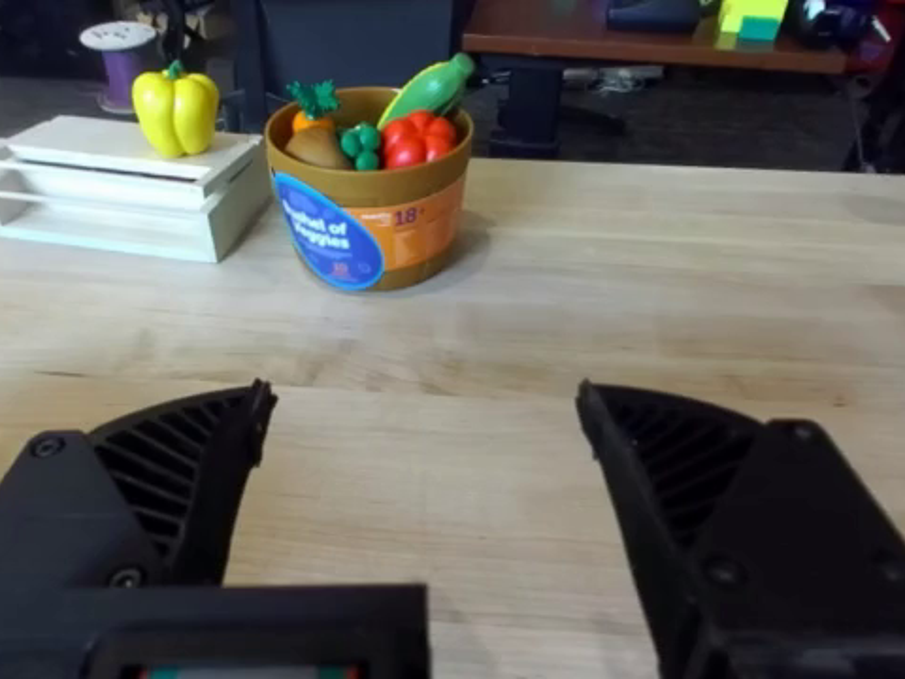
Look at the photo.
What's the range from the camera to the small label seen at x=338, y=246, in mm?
Close to 440 mm.

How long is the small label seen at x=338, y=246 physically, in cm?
I'd put the small label seen at x=338, y=246 at 8.9 cm.

